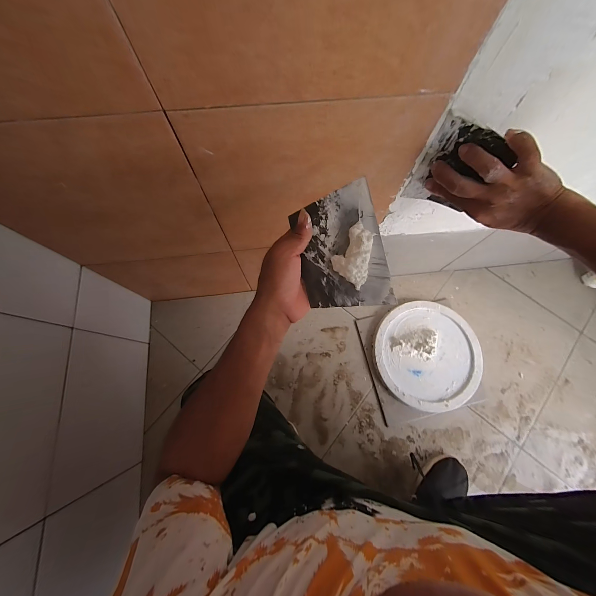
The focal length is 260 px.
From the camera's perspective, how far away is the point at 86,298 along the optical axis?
1.713 ft

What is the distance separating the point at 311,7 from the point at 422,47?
102 millimetres

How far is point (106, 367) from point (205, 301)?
280 mm

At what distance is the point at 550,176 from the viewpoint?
28.9 cm

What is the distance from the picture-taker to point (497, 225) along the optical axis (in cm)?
34.0

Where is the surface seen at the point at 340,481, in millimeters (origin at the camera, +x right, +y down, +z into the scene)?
(61, 262, 367)

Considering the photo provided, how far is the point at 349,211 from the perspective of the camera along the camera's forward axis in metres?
0.295

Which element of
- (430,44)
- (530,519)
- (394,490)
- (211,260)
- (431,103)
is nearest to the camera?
(430,44)

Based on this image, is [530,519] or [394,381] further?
[394,381]

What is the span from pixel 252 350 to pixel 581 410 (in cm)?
101.6

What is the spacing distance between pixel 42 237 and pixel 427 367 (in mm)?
904

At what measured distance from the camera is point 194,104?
0.785ft

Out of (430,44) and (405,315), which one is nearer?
(430,44)

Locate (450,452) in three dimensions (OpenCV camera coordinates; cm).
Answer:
(41.3, 41.6, 69.2)

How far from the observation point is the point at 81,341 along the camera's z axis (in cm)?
50.1

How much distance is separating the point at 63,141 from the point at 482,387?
96.2 cm

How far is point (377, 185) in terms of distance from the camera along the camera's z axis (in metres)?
0.388

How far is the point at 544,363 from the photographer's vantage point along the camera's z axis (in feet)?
2.503

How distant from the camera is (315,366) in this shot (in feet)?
2.417

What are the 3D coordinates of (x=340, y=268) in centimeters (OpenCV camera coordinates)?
(4.8, -3.3, 28.6)

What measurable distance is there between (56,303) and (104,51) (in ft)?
1.440

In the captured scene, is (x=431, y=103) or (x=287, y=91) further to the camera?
(x=431, y=103)

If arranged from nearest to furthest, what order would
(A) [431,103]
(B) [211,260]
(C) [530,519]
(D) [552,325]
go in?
(A) [431,103] < (C) [530,519] < (B) [211,260] < (D) [552,325]
